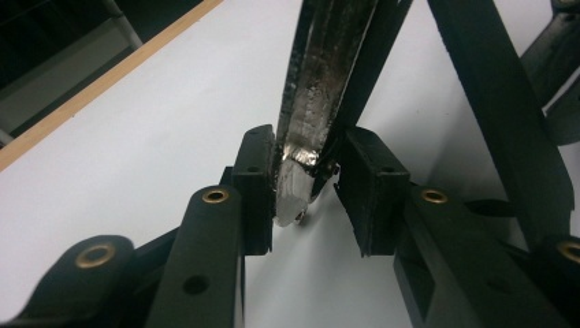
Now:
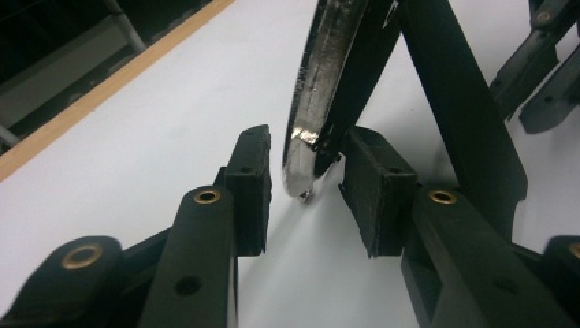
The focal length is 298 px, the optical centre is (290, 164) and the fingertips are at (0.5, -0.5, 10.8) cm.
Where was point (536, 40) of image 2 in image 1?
[561, 24]
